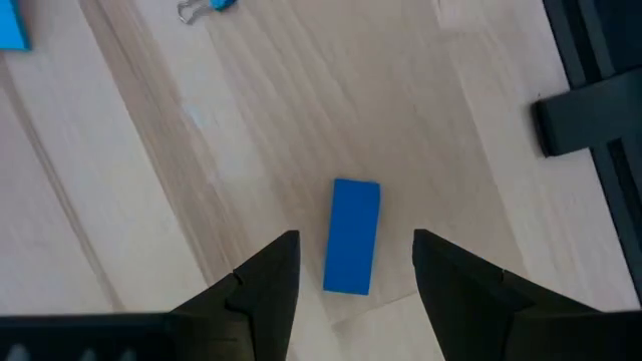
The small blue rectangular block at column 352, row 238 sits 5.5 inches from the camera.
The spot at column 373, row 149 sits 5.6 inches from the camera.
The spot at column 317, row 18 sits 5.4 inches from the camera.
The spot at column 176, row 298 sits 6.0 inches from the camera.
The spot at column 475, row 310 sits 2.7 inches from the camera.
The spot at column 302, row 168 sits 5.7 inches from the camera.
